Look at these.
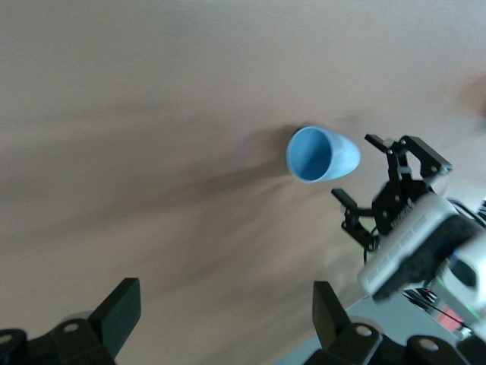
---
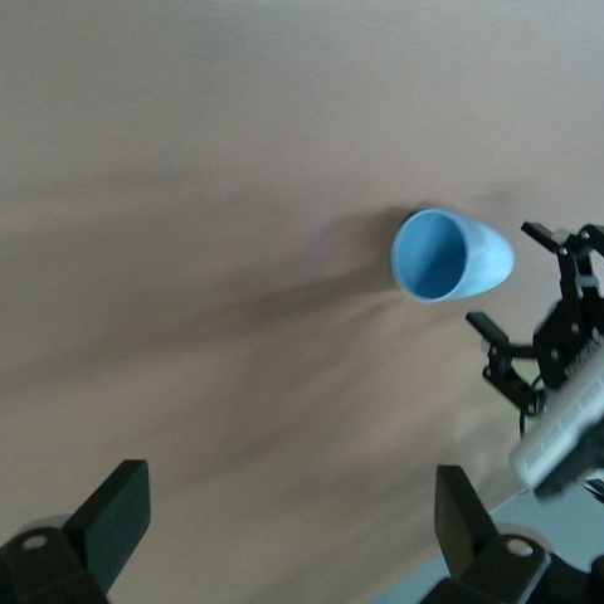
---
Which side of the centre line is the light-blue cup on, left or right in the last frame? right
